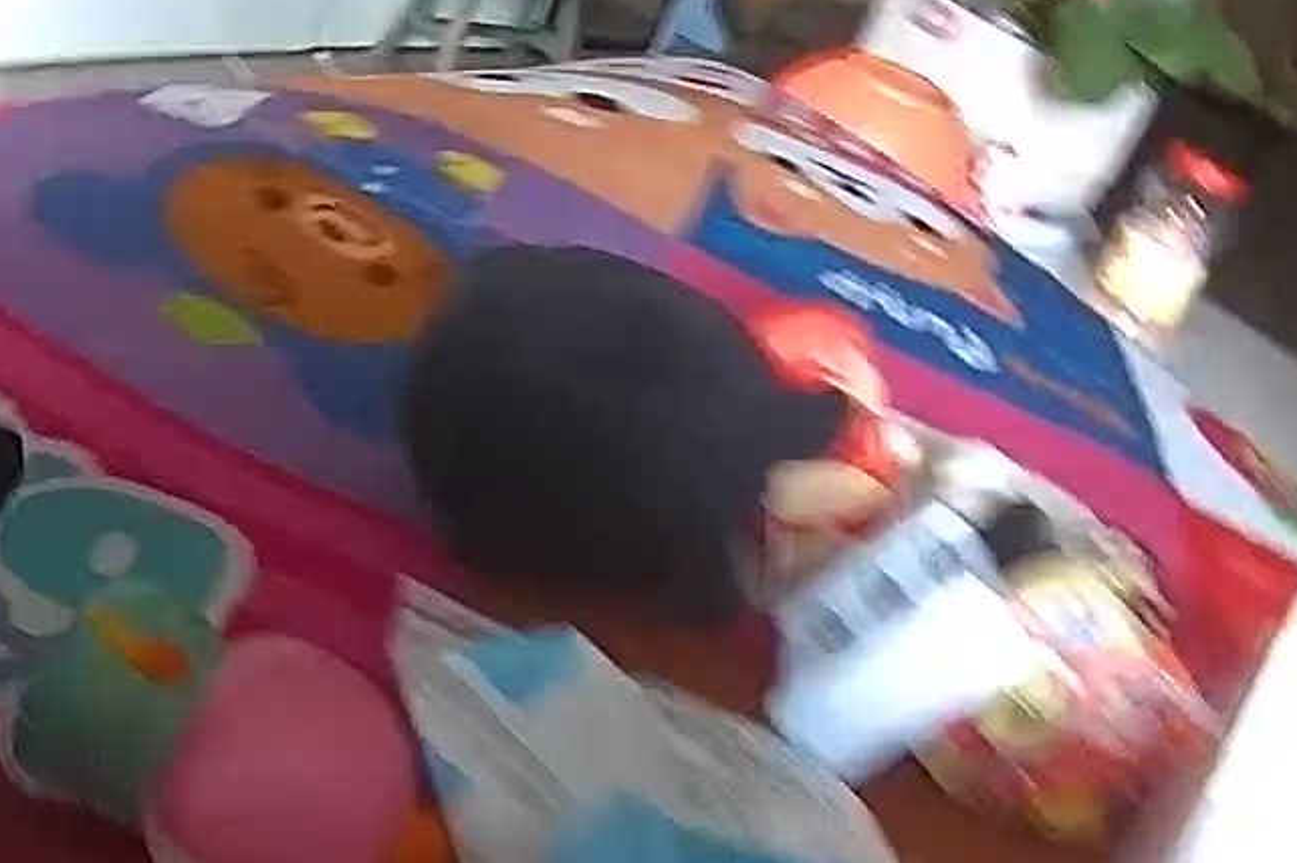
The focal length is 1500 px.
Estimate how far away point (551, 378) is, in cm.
30.0
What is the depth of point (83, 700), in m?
0.221
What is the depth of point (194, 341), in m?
0.345
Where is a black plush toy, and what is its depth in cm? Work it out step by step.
Location: (598, 430)
Endpoints: (422, 335), (751, 527)
Size in the image = √((751 - 422)² + (527 - 335)²) = 381 px
Actual size ≈ 8.1 cm
Depth = focal length · actual size / size in the image = 1500 · 8.1 / 381 = 31.9 cm
